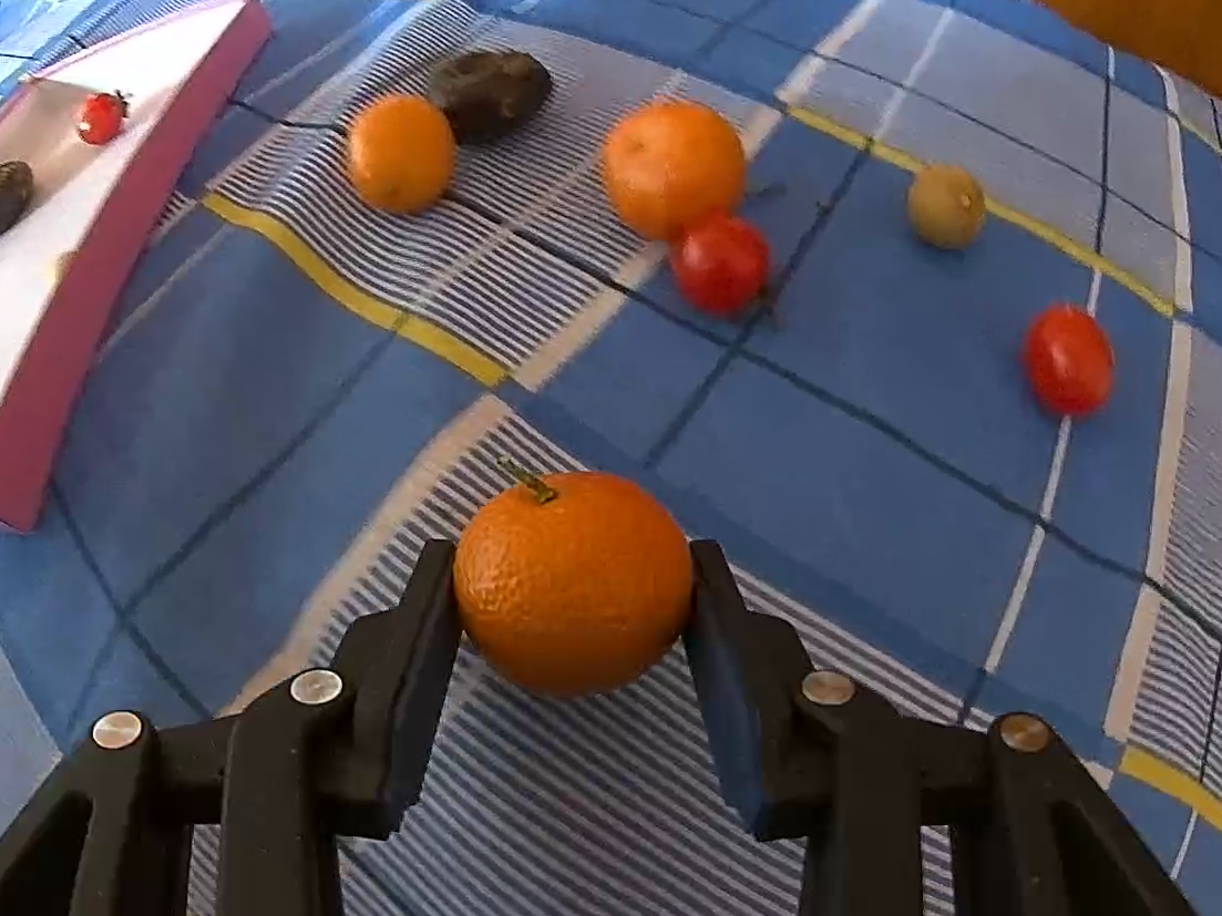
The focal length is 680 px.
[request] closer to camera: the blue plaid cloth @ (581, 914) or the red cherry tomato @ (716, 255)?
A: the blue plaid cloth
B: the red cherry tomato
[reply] A
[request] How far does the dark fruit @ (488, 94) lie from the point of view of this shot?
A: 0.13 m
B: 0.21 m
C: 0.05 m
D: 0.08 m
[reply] B
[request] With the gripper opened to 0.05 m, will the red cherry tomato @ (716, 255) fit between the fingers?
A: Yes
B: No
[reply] A
